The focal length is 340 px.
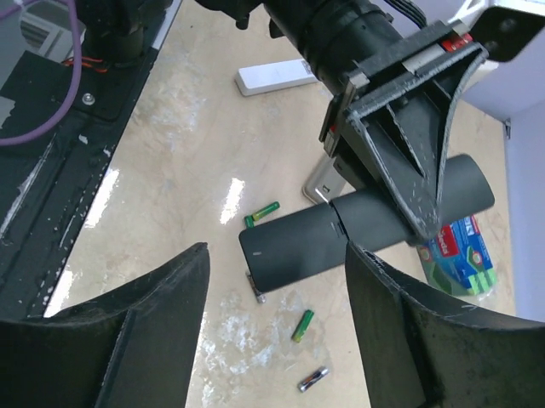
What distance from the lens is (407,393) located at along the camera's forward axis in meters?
0.08

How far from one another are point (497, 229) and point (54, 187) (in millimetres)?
724

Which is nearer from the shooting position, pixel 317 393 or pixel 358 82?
pixel 358 82

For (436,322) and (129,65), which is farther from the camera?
(129,65)

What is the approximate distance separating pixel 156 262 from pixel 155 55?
0.920 ft

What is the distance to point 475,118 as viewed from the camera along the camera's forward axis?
71.3 centimetres

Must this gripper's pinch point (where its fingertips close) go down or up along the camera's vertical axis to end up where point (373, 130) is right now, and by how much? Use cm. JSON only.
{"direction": "up", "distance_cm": 6.4}

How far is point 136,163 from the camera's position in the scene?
405mm

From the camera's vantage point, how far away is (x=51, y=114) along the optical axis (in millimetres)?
374

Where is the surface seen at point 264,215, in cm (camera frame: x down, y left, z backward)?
(0.8, 2.0, -44.8)

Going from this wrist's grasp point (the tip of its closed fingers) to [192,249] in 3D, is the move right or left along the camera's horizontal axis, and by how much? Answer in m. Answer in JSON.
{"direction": "left", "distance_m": 0.033}

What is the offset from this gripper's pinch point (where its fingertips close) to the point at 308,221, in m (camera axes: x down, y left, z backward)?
(-0.011, -0.018, -0.042)

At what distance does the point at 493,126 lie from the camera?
733 millimetres

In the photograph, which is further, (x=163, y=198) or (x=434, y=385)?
(x=163, y=198)

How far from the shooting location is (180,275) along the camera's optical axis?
10.5 centimetres

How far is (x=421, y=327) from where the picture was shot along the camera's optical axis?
0.07 meters

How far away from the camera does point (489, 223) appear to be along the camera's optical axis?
636mm

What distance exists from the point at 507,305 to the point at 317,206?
1.895 ft

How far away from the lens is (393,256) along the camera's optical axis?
1.710 feet

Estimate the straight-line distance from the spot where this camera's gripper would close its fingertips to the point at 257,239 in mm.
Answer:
40

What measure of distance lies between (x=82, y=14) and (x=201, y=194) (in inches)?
8.82

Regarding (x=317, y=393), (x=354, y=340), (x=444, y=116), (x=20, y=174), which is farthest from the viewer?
(x=354, y=340)

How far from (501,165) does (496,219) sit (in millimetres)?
137

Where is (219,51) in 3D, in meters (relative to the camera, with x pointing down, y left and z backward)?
(-0.236, 0.090, -0.497)

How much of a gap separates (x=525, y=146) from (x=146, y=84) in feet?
2.51

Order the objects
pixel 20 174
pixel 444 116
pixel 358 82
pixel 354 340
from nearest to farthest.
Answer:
pixel 358 82, pixel 444 116, pixel 20 174, pixel 354 340

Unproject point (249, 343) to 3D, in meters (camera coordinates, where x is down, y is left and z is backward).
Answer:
(0.161, 0.035, -0.399)
